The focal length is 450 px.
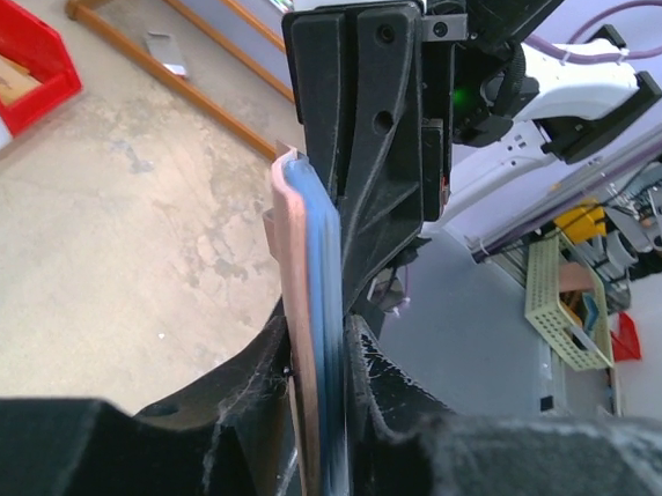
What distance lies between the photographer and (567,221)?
42.90 inches

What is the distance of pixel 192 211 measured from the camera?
60.2 cm

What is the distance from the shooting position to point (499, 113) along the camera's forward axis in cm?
30.6

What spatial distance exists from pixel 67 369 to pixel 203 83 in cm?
48.5

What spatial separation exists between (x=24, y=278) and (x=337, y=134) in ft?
1.33

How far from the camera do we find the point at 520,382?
0.85m

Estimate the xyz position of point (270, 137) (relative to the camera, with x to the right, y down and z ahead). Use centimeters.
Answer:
(-10.3, -18.8, 76.8)

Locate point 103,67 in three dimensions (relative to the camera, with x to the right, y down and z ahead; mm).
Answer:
(-316, -251, 630)

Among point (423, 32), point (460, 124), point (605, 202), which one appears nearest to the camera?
point (423, 32)

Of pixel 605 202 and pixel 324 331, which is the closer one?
pixel 324 331

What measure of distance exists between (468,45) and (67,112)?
1.683ft

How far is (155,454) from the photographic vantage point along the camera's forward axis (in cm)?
4.3

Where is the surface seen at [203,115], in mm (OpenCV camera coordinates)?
(-197, -206, 701)

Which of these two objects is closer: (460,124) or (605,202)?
(460,124)

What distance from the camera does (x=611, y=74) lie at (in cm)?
40.2

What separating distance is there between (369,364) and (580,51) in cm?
41.7

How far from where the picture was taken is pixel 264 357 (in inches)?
4.18

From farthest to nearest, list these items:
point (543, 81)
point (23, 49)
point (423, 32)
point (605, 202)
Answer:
1. point (605, 202)
2. point (23, 49)
3. point (543, 81)
4. point (423, 32)

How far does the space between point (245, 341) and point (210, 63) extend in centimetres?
48.3

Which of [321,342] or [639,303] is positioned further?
[639,303]

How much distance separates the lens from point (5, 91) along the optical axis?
20.10 inches

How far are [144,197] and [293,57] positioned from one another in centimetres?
43.4

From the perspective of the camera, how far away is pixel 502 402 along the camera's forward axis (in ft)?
2.58
